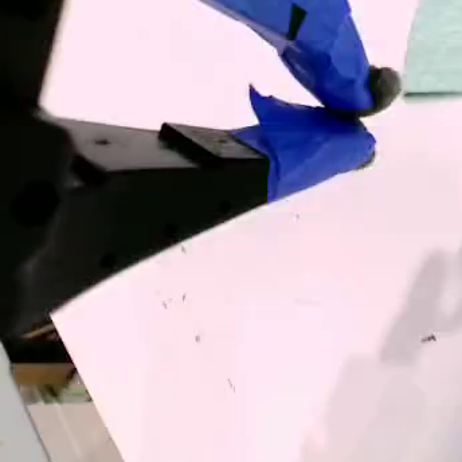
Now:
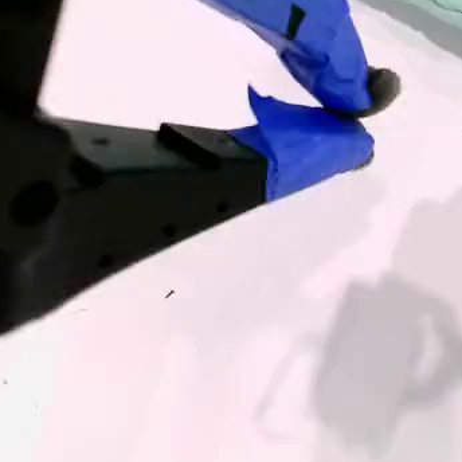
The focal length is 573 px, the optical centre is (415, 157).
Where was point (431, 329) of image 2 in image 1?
out of view
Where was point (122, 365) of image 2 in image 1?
[444, 429]
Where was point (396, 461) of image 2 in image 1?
out of view
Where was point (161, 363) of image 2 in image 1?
out of view
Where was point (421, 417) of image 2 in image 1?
out of view
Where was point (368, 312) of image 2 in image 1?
out of view
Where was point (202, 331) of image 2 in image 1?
out of view
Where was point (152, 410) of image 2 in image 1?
out of view
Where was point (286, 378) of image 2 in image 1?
out of view
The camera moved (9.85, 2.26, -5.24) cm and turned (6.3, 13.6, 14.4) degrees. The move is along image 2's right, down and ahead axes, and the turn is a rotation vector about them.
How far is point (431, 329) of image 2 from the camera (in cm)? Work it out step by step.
In image 1: out of view, so can't triangulate
Depth ≈ 16.3 cm
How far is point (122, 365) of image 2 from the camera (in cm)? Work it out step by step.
In image 1: (444, 429)
Lens distortion: too large to triangulate
Depth ≈ 21.2 cm
